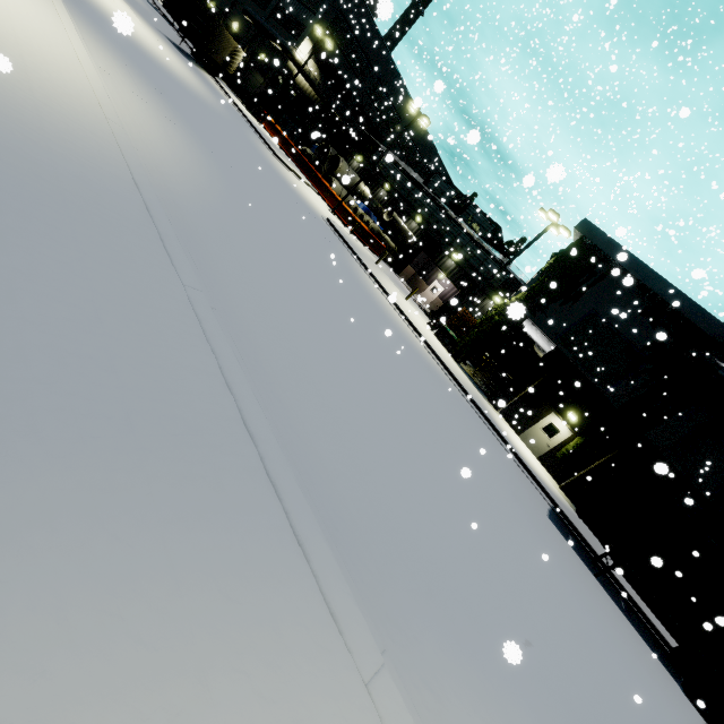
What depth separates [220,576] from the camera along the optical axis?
107 inches

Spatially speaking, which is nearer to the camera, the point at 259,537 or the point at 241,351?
the point at 259,537

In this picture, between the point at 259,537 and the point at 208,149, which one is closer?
the point at 259,537

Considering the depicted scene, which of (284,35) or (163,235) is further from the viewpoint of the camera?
(284,35)

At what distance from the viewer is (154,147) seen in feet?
29.5

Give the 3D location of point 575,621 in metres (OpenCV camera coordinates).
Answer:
(4.98, 6.06, 8.45)

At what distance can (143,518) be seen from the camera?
8.54ft

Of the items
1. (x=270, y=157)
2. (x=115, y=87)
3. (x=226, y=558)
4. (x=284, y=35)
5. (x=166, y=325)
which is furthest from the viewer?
(x=284, y=35)

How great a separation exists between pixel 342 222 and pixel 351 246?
28.5ft

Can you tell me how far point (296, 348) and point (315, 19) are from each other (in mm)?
42754

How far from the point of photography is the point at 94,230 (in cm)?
444

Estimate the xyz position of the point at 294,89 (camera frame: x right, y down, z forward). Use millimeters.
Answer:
(-7100, -28700, 38188)

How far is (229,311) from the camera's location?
20.2 ft

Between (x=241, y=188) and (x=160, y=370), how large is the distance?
11456 mm

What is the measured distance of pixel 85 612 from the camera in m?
2.03

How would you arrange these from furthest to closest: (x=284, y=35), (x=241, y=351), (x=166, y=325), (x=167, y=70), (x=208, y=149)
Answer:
(x=284, y=35)
(x=167, y=70)
(x=208, y=149)
(x=241, y=351)
(x=166, y=325)

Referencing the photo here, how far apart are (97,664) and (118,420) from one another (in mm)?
1651

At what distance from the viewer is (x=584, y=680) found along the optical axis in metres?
6.74

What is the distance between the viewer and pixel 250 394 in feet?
14.8

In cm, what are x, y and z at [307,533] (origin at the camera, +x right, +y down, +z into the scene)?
(-55, 171, 362)

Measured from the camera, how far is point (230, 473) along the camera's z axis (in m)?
3.46

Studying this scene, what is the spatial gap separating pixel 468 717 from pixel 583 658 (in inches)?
205

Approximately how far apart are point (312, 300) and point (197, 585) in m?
8.33
